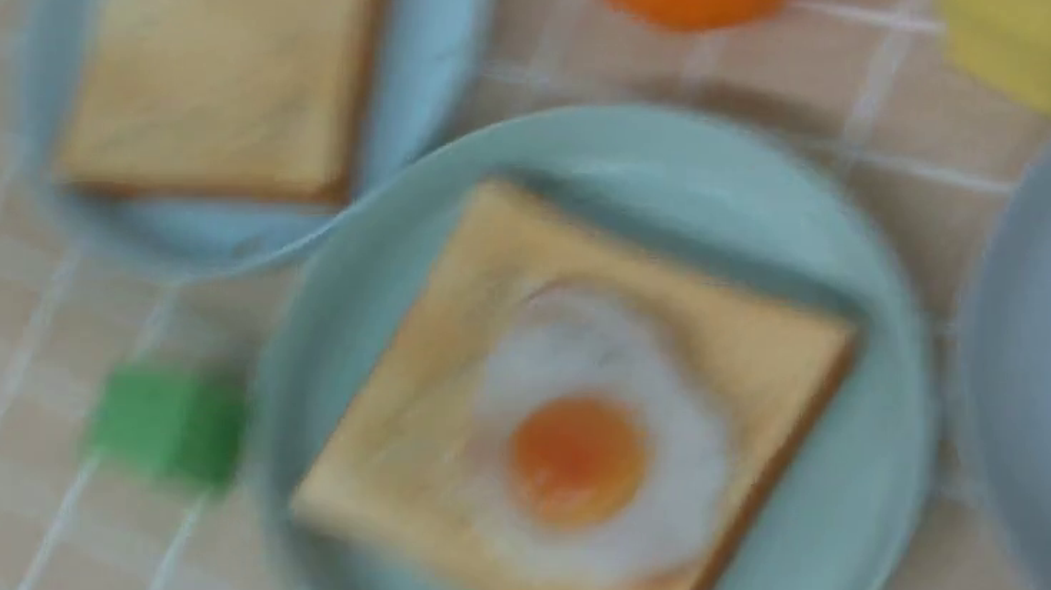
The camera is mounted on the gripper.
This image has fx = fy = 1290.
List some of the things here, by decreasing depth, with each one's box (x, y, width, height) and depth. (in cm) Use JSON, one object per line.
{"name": "green block", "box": [83, 364, 164, 127], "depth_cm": 39.0}
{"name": "fried egg", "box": [466, 284, 266, 303], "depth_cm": 33.3}

